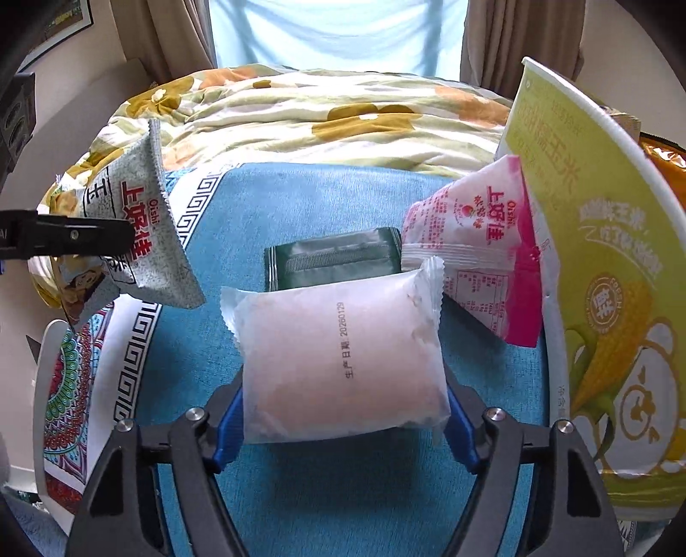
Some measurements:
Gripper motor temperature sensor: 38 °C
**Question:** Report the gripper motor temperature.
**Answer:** The gripper motor temperature is 38 °C.

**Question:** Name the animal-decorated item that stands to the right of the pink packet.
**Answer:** A large yellow-green bag

**Question:** the dark green packet located at (335, 256) or the pink snack bag located at (479, 244) nearer to camera
**Answer:** The pink snack bag.

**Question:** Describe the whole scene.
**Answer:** A gripper holds a packaged item above a blue surface, with several other snack packets around it and a second gripper holding a packet on the left. A bed with patterned bedding and a curtained window are in the background.

**Question:** Let me check the distance from the dark green packet located at (335, 256) to the spot at pixel (336, 74).
**Answer:** 91.5 cm.

**Question:** depth from camera for the white-wrapped pink cake packet located at (338, 355)
**Answer:** 8.1 cm.

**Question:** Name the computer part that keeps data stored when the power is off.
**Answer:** A hard drive or SSD

**Question:** depth of the spot at pixel (281, 333)
**Answer:** 8.5 cm.

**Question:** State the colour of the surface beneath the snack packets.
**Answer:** The surface is blue.

